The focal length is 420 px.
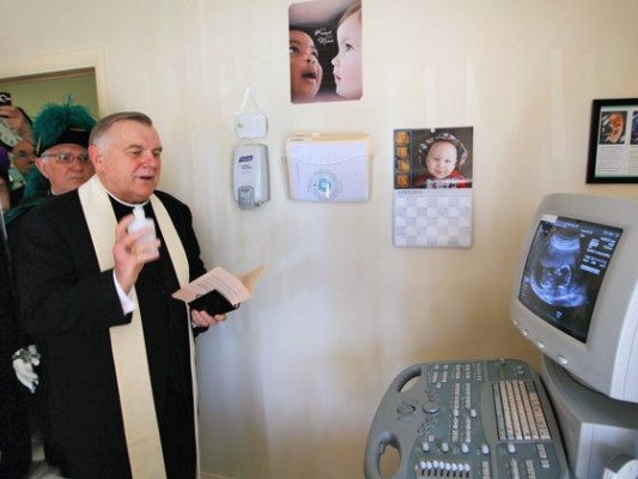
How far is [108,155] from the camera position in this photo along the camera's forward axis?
133 cm

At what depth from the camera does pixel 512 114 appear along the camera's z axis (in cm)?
139

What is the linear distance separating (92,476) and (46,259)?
2.26 feet

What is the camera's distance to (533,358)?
147cm

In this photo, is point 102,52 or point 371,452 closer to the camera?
point 371,452

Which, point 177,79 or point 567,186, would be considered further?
point 177,79

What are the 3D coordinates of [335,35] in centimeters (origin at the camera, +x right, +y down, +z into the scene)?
(6, -74, 155)

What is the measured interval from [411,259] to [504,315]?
0.38m

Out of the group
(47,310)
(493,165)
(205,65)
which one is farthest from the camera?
(205,65)

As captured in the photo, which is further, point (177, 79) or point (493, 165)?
point (177, 79)

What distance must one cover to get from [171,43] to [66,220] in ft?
2.95

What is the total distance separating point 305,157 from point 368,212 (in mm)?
312

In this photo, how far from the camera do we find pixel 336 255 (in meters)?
1.66

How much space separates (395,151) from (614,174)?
693mm

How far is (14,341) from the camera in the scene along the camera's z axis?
1780 millimetres

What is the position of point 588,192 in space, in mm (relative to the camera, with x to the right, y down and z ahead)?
(869, -152, 1345)

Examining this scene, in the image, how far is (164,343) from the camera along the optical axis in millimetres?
1428

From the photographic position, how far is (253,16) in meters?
1.65

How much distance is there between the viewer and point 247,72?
5.55 feet

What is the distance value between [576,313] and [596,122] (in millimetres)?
787

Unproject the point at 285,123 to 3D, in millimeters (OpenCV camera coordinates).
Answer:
(-130, -452, 1668)

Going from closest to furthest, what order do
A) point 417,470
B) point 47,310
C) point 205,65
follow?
point 417,470 < point 47,310 < point 205,65

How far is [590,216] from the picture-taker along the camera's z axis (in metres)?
0.82
